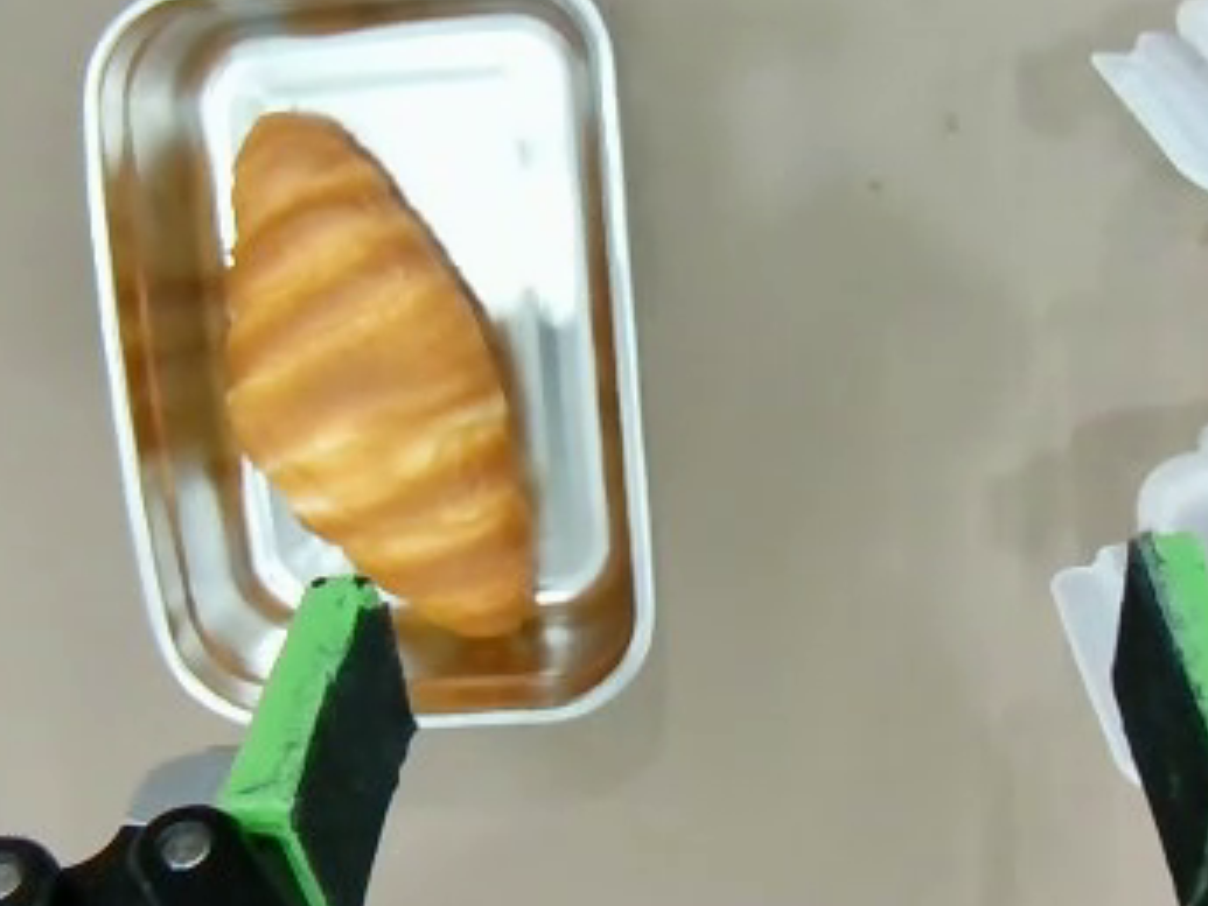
(1) Is the bread too wide for a parallel gripper with a 10 centimetres stroke?
Solution: No.
(2) which way should the bread move sideways to be horizontally centered in the image? one word please.
Solution: Right.
(3) Quick one: in the image, is the bread down or up from the container at <460, 57>?
Solution: Down.
